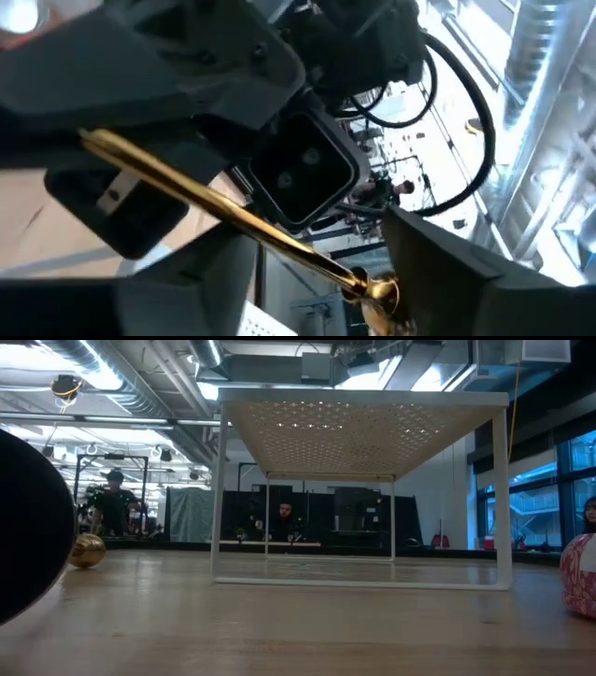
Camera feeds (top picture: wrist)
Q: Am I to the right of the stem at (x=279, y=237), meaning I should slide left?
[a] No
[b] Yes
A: b
